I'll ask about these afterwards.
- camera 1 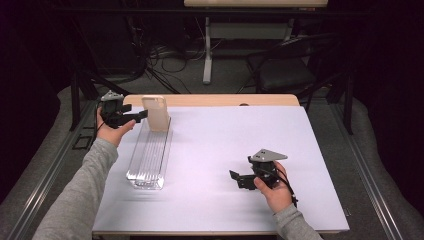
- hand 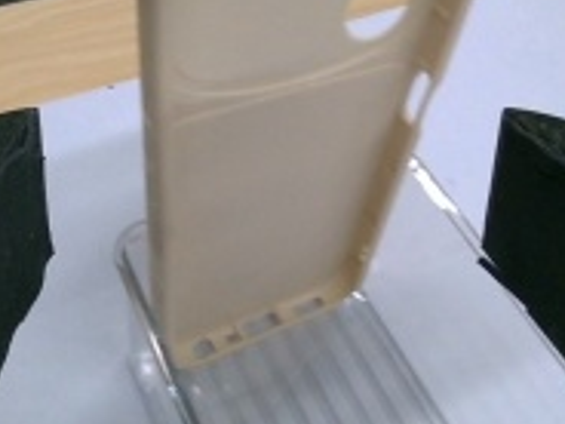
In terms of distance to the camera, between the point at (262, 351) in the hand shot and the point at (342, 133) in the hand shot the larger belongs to the point at (262, 351) in the hand shot.
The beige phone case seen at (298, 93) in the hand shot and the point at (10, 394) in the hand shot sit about 0.143 meters from each other.
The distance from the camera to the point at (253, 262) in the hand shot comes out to 0.221 meters.
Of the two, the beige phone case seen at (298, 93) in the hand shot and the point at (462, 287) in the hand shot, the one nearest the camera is the beige phone case seen at (298, 93) in the hand shot.
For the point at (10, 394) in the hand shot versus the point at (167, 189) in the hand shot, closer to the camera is the point at (167, 189) in the hand shot.
